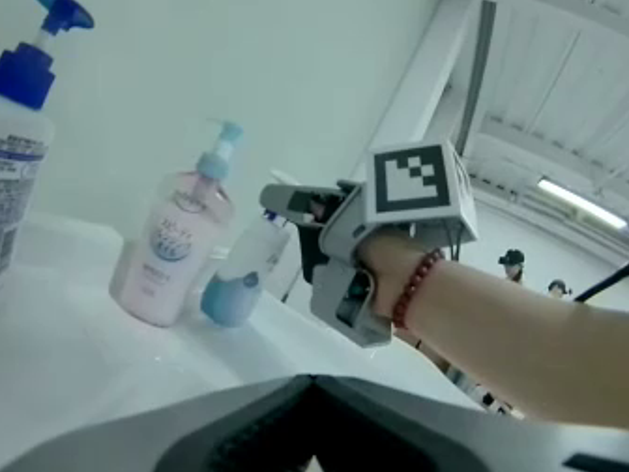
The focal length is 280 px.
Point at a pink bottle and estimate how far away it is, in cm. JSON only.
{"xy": [169, 251], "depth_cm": 22.1}
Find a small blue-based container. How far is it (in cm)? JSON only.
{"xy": [229, 291], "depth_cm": 28.0}
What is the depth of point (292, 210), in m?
0.250
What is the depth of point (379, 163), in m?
0.204
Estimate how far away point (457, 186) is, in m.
0.178
